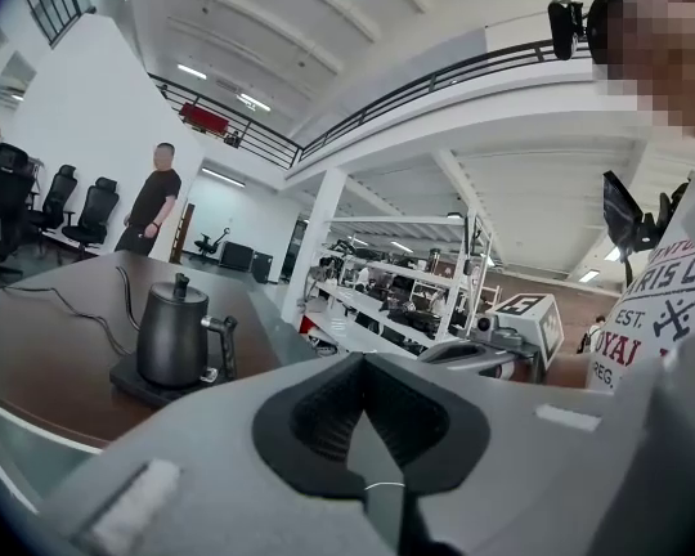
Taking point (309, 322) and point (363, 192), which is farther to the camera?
point (363, 192)

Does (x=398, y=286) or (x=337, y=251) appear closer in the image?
(x=337, y=251)

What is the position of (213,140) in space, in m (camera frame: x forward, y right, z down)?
(2.866, -2.702, -2.621)

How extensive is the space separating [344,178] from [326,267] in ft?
4.178

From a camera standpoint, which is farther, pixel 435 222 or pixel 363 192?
pixel 363 192

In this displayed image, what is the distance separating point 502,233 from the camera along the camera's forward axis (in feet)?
9.595

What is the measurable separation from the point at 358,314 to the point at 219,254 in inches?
147.27

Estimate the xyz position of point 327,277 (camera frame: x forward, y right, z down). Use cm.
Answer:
(240.9, -24.9, -0.7)

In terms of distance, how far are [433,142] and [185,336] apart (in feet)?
6.238

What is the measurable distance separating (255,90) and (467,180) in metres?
6.841

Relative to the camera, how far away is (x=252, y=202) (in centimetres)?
435.5

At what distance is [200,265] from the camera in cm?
344.4

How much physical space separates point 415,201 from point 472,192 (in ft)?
3.942

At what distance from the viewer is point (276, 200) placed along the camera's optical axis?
466.2cm

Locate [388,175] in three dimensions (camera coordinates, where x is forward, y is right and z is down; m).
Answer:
(2.633, 0.601, -1.537)

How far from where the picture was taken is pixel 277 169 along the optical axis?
382.6 cm

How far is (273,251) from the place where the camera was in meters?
4.973

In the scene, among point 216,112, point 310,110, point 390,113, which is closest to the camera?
point 390,113

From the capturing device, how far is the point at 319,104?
424.3 centimetres

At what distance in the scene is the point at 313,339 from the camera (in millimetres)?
2140

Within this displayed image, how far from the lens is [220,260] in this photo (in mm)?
4030

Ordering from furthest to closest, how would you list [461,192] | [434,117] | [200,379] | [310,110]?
1. [310,110]
2. [461,192]
3. [434,117]
4. [200,379]

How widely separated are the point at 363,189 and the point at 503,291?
4.423 m
